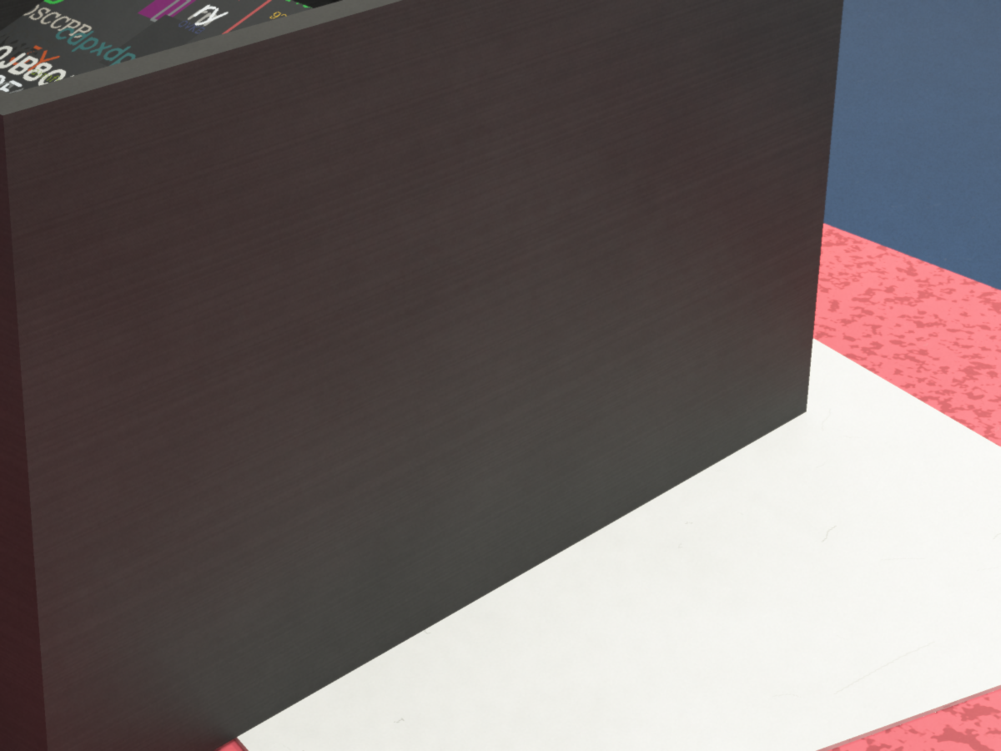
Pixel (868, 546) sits 64.8 cm from the camera.
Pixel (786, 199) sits 67.7 cm from the camera.
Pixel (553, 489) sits 62.8 cm from the camera.
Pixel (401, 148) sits 53.7 cm from the camera.
